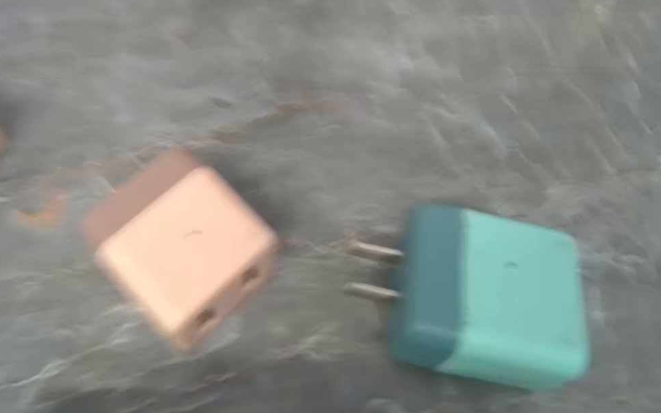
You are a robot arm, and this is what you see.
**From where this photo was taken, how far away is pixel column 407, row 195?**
18.0 cm

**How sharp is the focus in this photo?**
The photo is noticeably blurry, so fine details are hard to make out.

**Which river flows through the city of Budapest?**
The Danube

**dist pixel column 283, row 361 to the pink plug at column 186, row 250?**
4.5 cm

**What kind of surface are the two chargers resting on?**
A grey, stone-like surface

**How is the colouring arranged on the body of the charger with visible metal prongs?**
Two-tone, darker at the prong end

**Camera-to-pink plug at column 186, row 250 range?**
12.9 cm

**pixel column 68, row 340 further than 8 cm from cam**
yes

